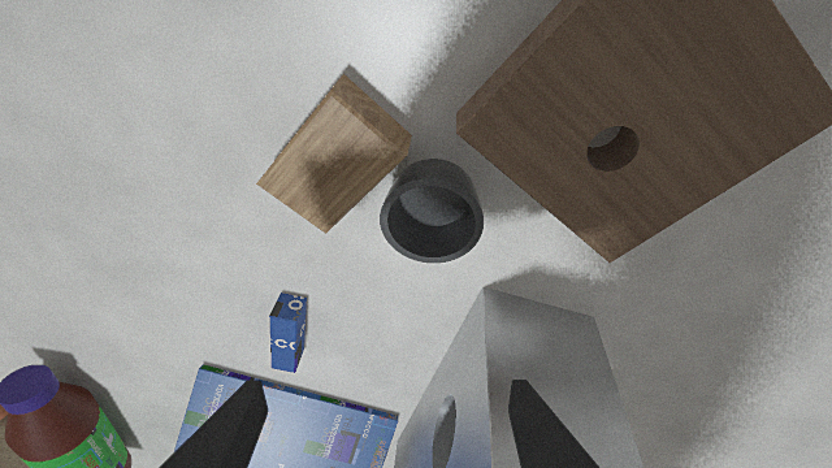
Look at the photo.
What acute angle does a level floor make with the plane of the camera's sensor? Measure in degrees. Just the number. 38
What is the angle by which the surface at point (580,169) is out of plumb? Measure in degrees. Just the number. 90
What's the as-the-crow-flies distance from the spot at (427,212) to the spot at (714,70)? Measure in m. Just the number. 0.117
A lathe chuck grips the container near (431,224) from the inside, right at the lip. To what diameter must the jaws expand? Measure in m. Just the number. 0.037
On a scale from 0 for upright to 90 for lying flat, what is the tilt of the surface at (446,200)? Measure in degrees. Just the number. 90
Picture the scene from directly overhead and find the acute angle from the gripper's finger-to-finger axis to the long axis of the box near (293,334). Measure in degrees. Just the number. 78
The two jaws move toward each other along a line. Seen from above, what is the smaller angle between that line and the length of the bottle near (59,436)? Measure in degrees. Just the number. 82
